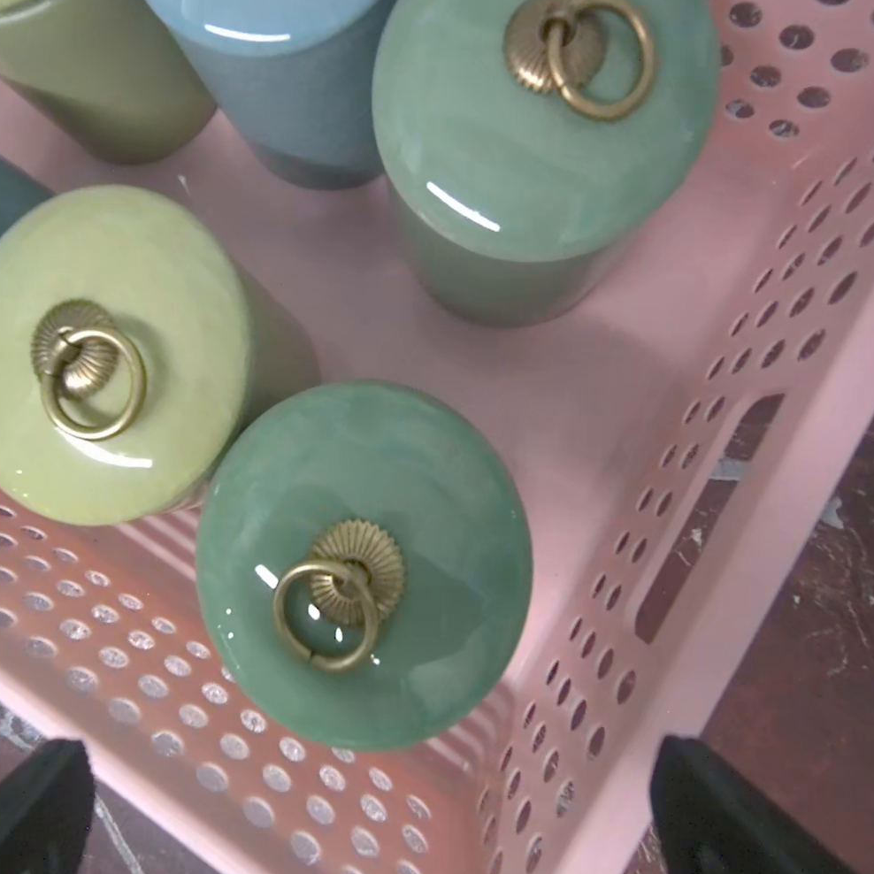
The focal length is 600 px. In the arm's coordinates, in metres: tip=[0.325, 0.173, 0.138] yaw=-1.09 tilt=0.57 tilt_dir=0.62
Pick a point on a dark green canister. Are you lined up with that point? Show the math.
Dark green canister: at (367, 563)
Going straight down, the gripper lands at: (386, 696)
Gap right in the picture ≈ -0.004 m
Gap up in the picture ≈ 0.028 m
Picture right, in the arm's axes = (cos(yaw), sin(yaw)) = (cos(-1.09), sin(-1.09)) = (0.462, -0.887)
Picture up, in the arm's axes = (-sin(yaw), cos(yaw)) = (0.887, 0.462)
Move = gap right × picture right + gap up × picture up = -0.004 × (0.462, -0.887) + 0.028 × (0.887, 0.462) = (0.023, 0.016) m
Goal = tip + move = (0.325, 0.173) + (0.023, 0.016) = (0.348, 0.189) m
Distance to move = √(0.023² + 0.016²) = 0.028 m
Lined up (within 0.02 m)? 0.028 ≥ 0.02, so no
